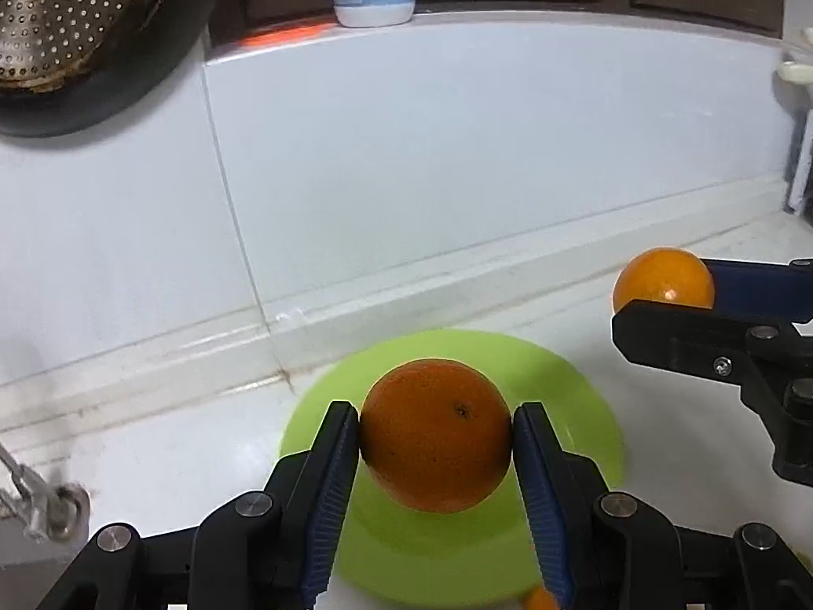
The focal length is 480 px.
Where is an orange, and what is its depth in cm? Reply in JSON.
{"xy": [433, 426], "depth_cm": 10.6}
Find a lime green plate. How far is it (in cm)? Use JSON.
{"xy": [473, 557], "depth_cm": 23.2}
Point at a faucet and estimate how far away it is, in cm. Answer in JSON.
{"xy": [45, 508], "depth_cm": 23.5}
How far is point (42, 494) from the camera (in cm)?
23.6
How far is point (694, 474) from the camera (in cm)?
26.9
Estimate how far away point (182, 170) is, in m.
0.274
